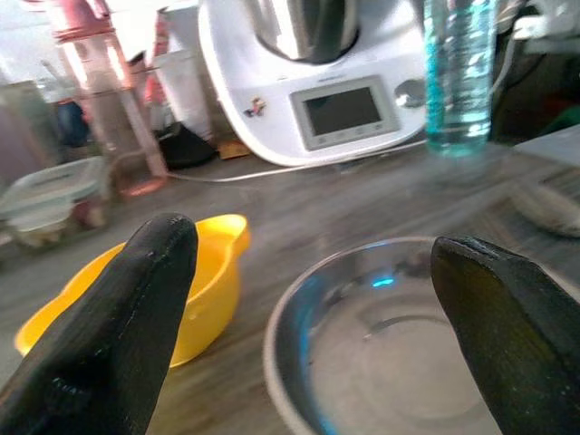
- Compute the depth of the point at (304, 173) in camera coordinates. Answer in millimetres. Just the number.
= 474
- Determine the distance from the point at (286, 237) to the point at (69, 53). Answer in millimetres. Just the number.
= 352
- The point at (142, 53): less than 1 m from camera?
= yes
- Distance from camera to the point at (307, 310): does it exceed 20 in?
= no
